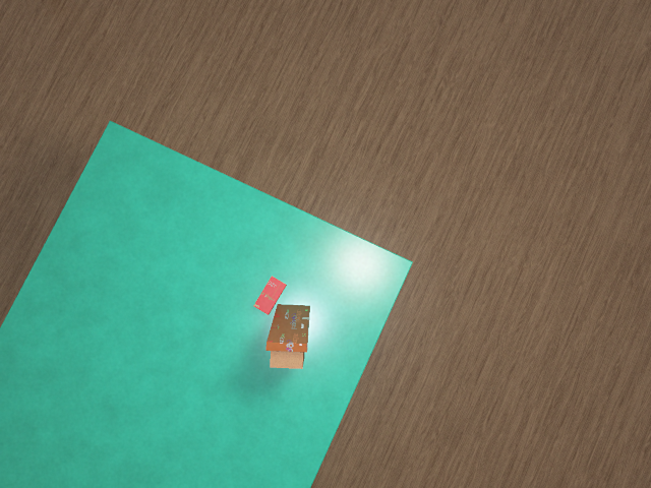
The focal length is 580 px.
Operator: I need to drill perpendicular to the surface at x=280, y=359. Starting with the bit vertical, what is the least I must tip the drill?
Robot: ~0°.
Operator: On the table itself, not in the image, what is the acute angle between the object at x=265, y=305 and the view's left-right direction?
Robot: ~59°.
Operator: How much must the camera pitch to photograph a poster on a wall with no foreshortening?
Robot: ~84°.
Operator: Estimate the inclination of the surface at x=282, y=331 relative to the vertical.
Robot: ~15°.
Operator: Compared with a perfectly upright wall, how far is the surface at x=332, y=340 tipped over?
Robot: ~90°.
